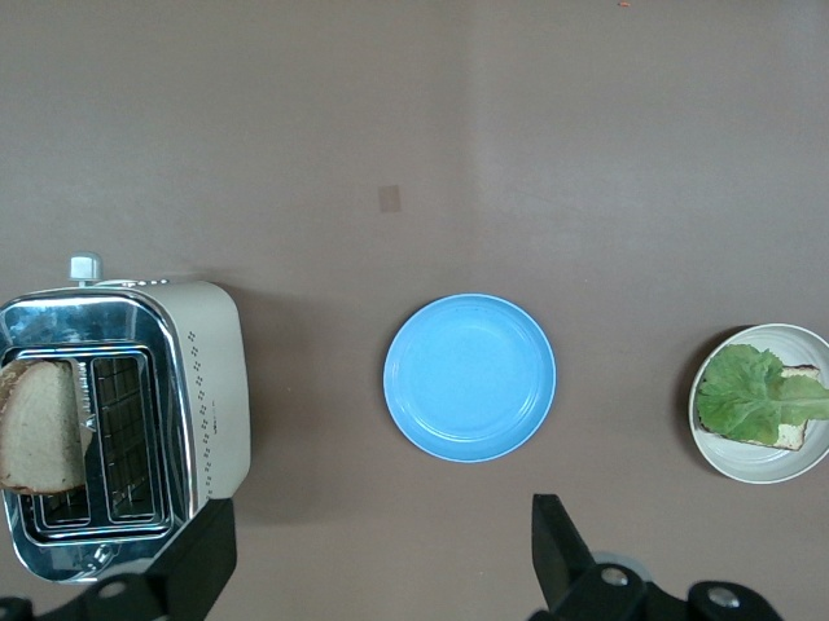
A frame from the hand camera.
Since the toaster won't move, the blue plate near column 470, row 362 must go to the left in the image to meet it.
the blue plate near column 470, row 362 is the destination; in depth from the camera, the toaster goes farther
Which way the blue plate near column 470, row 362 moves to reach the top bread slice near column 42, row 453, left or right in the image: left.
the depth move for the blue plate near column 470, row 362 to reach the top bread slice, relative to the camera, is closer
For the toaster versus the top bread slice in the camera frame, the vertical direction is up.
